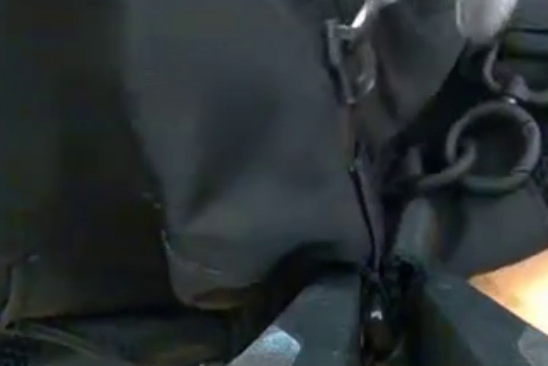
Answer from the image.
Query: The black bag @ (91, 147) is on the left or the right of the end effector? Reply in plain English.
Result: The side of the gripper that the black bag @ (91, 147) is on is the left.
